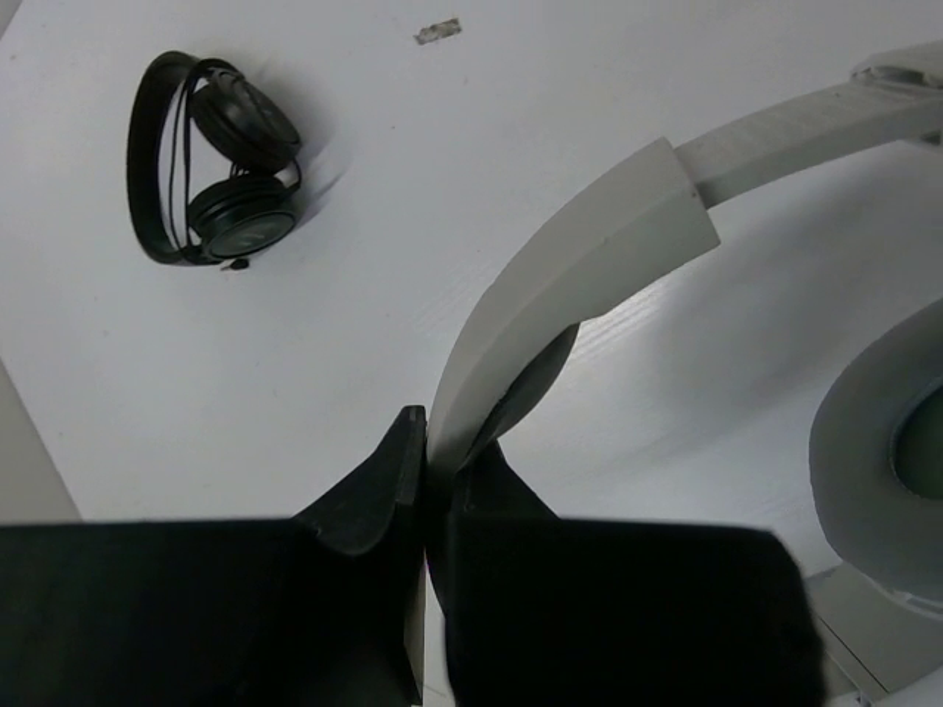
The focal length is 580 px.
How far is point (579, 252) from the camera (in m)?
0.083
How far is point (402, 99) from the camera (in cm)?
37.3
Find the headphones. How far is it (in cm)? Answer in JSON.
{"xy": [246, 212], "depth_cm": 37.0}
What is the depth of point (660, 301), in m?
0.325
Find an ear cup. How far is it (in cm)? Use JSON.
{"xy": [240, 121], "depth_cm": 35.5}
